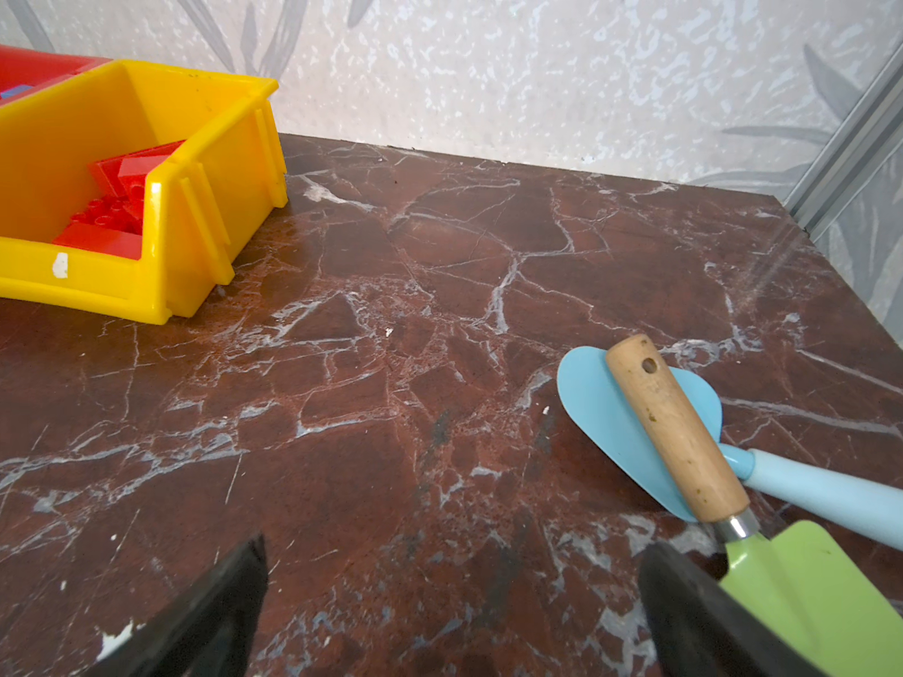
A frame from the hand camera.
**Question:** You're looking through the wrist camera. How would you move to aim straight at the yellow bin at column 8, row 181 in cm?
**Answer:** Move the gripper 24.1 cm to the left and 6.6 cm up.

**Question:** Looking down the gripper's axis, how far ahead of the tips is the yellow bin at column 8, row 181 in cm?
**Answer:** That'd be 16.8 cm.

